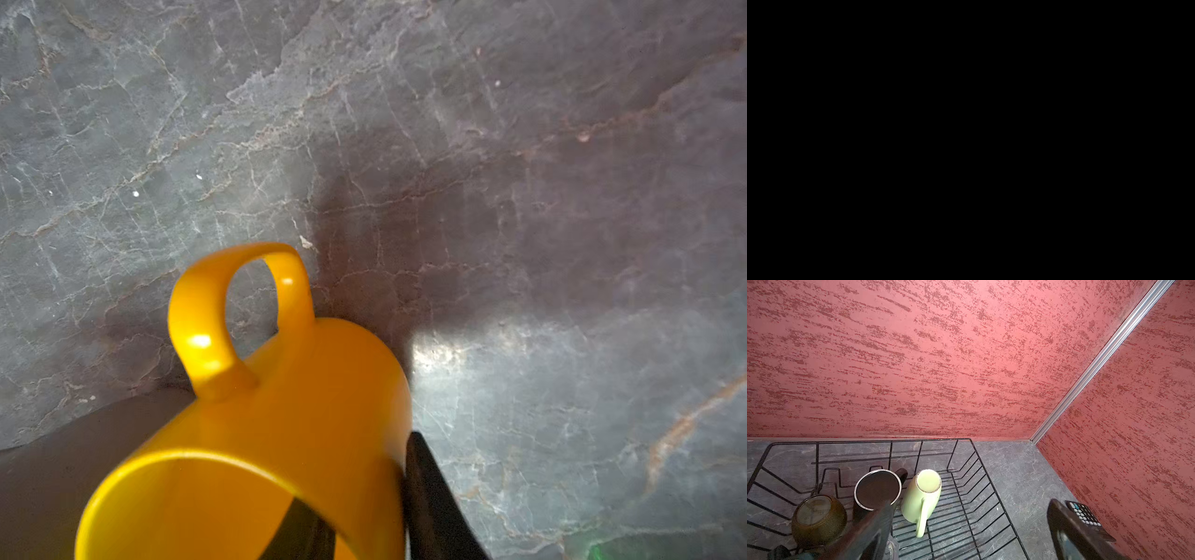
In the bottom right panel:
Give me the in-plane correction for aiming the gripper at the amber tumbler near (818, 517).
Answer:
9.4 in to the left and 6.1 in down
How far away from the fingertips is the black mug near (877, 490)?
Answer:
10.9 in
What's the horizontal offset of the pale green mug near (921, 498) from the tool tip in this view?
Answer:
3.9 in to the left
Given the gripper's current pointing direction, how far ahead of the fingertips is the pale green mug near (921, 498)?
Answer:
6.2 in
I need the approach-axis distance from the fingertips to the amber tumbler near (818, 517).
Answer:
3.7 in
